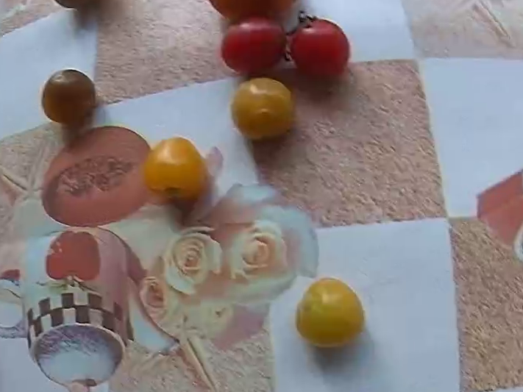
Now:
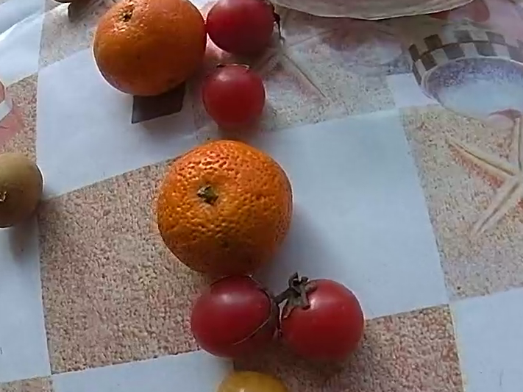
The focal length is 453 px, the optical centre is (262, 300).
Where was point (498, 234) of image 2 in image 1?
[455, 23]
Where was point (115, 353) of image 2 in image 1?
[152, 86]
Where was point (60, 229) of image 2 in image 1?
[117, 10]
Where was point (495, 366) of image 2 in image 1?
[454, 106]
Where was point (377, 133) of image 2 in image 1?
out of view
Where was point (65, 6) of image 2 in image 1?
out of view
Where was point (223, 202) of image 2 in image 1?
out of view
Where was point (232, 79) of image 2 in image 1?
out of view
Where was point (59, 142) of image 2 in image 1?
out of view
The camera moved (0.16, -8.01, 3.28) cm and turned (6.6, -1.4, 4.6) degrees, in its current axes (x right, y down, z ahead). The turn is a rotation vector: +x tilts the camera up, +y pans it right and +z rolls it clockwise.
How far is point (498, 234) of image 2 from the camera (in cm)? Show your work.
In image 1: (455, 23)
Lens distortion: too large to triangulate
Depth by eye ≈ 12.2 cm
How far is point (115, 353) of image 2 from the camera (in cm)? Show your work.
In image 1: (152, 86)
Lens distortion: too large to triangulate
Depth by eye ≈ 14.0 cm
